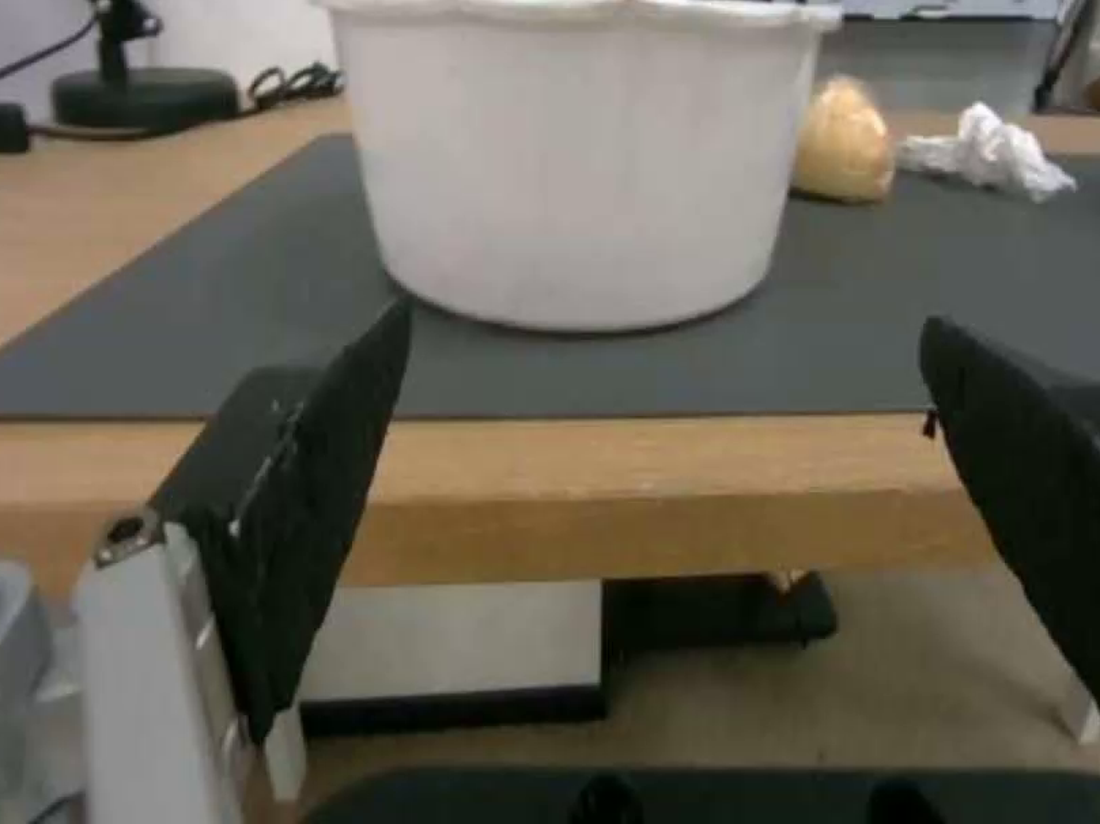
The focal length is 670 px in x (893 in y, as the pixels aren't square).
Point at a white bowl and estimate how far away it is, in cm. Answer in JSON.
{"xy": [579, 155], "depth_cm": 22.7}
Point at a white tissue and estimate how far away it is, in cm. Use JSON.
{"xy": [991, 152], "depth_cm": 46.6}
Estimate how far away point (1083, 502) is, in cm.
8.7
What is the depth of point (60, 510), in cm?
18.1
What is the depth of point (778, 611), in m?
1.281
